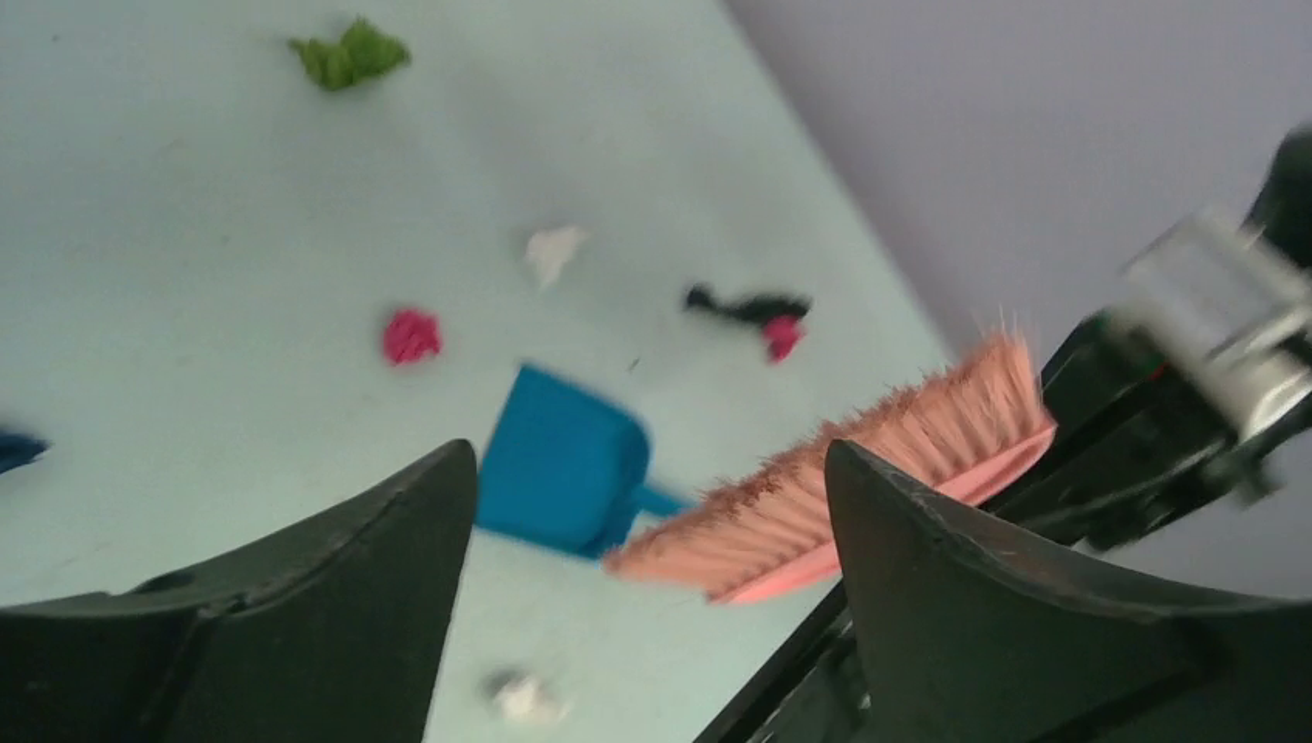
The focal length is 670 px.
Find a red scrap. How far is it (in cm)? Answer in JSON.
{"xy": [412, 336], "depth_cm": 44.9}
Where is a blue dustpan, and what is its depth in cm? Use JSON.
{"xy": [562, 475], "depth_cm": 48.1}
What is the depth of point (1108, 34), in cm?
56.0
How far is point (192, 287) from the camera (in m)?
0.409
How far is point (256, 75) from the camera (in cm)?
47.1
